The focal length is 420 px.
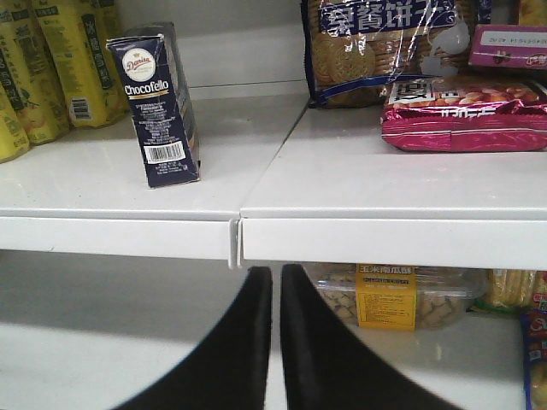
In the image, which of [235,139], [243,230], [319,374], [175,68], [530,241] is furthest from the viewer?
[235,139]

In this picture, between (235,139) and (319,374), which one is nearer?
(319,374)

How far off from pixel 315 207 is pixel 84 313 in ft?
1.892

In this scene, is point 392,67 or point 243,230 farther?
point 392,67

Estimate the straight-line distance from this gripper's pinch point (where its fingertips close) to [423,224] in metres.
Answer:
0.156

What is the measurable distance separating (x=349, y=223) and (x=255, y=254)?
0.219 ft

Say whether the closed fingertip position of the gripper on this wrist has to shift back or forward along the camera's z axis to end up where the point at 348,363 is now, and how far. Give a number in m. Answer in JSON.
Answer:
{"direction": "back", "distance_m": 0.049}

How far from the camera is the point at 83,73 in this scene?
1.754 feet

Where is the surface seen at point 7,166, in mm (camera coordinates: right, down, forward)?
(-291, -28, 466)

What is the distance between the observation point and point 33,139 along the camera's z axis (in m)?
0.519

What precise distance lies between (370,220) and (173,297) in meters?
0.524

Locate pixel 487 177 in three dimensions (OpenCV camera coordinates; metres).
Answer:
(0.143, -0.010, 0.282)

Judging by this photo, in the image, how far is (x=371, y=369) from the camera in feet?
0.226

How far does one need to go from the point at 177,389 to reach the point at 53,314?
0.758 meters

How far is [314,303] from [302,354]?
0.020 m

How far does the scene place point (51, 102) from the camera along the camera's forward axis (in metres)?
0.529

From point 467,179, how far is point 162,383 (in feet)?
0.872

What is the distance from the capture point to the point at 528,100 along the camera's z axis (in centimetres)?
29.5

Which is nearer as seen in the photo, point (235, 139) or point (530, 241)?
point (530, 241)

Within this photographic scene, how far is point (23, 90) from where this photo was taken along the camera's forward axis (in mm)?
498

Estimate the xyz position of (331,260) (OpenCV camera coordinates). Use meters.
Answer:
(0.038, 0.044, 0.270)

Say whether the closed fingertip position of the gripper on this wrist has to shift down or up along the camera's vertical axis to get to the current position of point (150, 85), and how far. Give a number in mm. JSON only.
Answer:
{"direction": "up", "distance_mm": 110}

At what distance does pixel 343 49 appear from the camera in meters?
0.466

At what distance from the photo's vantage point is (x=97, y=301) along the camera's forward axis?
725 millimetres

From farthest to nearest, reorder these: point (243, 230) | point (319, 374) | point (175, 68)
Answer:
point (175, 68) → point (243, 230) → point (319, 374)

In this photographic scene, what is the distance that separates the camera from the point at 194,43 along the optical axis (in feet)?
2.010

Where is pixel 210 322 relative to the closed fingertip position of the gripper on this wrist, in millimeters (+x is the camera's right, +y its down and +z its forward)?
(-94, 168, 521)
